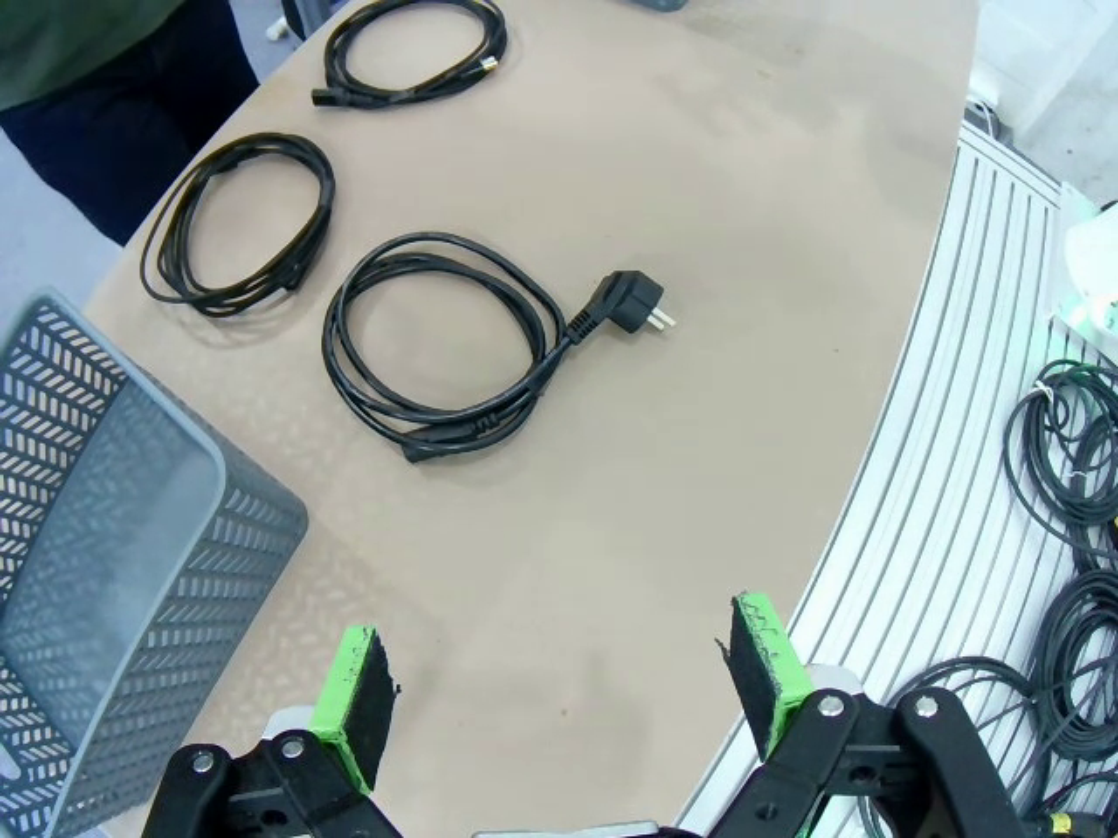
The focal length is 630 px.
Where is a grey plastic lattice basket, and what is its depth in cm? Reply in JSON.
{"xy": [149, 540], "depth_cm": 38.0}
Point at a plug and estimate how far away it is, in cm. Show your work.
Position in the image: (626, 297)
Edges: (612, 274), (620, 327)
Size in pixels = sqrt((620 - 612)**2 + (327 - 274)**2) = 54 px
Real size ~ 3.5 cm
Distance = focal length * real size / size in pixels = 630 * 3.5 / 54 = 40.8 cm
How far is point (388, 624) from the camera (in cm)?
36.9
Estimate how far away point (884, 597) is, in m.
0.510
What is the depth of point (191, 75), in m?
0.624
